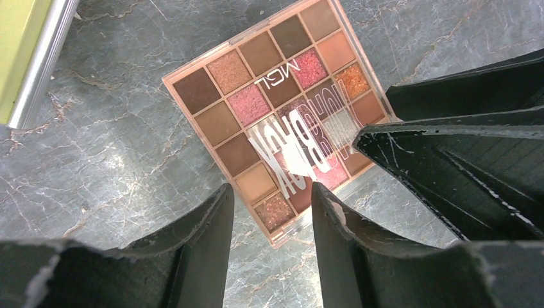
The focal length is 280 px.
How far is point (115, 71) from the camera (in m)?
0.18
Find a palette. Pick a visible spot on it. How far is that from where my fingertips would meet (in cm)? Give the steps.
Where the fingertips would meet: pixel (272, 189), depth ≈ 14.9 cm
Palette: pixel (278, 95), depth ≈ 15.0 cm
Forward = object depth − fingertip depth = 15.0 − 14.9 = 0.1 cm
Right of the fingertips ≈ 0.3 cm
Down from the fingertips ≈ -5.1 cm
Total distance = √(forward² + right² + down²) = √(0.1² + 0.3² + (-5.1)²) = 5.1 cm
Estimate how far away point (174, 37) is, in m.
0.19
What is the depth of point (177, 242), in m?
0.07
